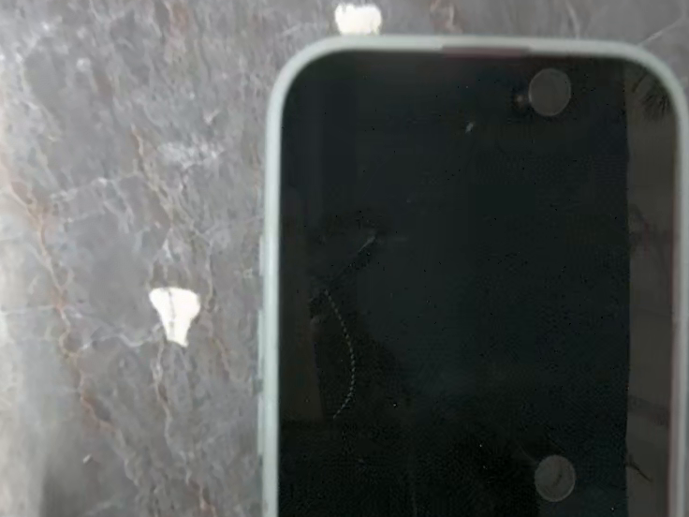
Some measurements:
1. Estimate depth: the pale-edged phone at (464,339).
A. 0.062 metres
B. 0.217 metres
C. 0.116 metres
C
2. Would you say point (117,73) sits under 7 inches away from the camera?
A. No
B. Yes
B
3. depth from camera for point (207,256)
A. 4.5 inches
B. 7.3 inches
A
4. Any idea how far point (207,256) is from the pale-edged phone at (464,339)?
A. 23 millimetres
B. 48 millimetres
B
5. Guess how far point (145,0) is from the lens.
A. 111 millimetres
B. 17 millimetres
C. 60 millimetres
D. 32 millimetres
A
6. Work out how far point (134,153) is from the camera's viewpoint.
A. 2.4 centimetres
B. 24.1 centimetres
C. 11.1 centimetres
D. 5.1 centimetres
C
